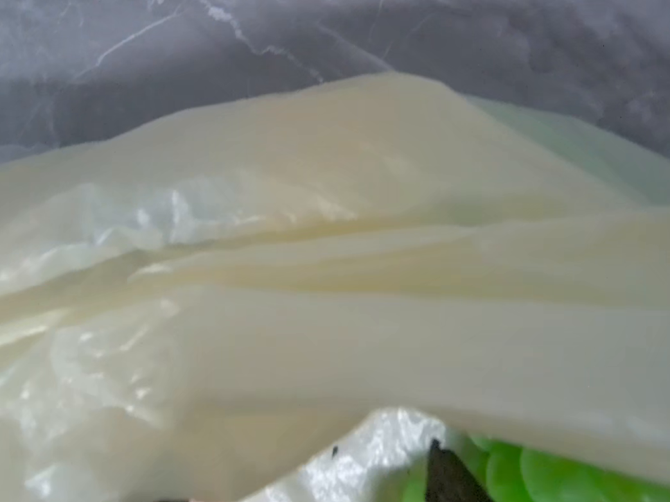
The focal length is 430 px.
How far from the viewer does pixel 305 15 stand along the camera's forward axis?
179 millimetres

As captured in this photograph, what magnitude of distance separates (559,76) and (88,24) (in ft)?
0.66

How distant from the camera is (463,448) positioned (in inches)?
6.21

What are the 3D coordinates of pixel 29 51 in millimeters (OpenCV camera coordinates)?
(-141, -87, 185)

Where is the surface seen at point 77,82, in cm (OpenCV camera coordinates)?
(-11.7, -7.2, 18.4)

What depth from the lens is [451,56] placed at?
175mm

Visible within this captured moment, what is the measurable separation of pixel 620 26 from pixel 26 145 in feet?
0.83

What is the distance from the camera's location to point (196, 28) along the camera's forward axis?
0.18 m

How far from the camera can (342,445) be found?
17.2cm

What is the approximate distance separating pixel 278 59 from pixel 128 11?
74 mm

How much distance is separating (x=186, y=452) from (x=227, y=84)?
0.13 m

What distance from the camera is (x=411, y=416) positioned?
170 mm

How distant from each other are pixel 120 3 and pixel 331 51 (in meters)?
0.10

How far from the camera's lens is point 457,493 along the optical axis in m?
0.08

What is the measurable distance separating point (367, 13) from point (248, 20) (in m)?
0.05

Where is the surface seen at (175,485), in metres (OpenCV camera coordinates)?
(-0.031, 0.042, 0.084)

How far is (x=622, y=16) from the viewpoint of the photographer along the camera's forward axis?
172 millimetres

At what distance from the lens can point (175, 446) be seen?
132 millimetres
